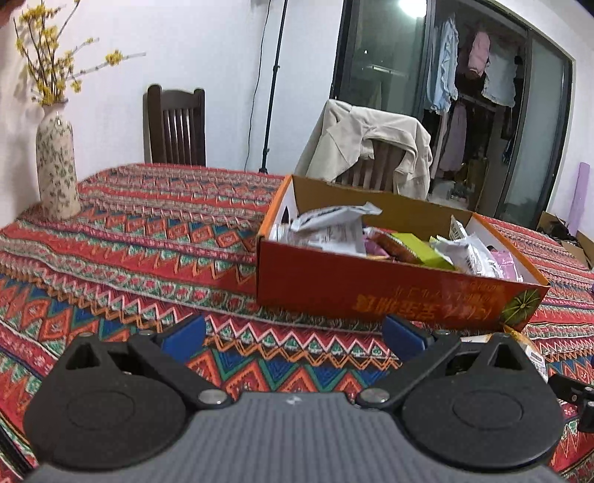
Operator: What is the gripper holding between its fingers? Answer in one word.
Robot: Nothing
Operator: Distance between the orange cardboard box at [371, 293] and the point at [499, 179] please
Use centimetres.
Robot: 371.8 centimetres.
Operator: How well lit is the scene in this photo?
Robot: The scene is brightly and fairly evenly lit.
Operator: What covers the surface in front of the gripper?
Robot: It is covered by a mostly red cloth with colourful zigzag and diamond patterns.
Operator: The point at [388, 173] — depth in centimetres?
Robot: 115.5 centimetres.
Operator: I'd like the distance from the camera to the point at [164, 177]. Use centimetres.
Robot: 55.7 centimetres.
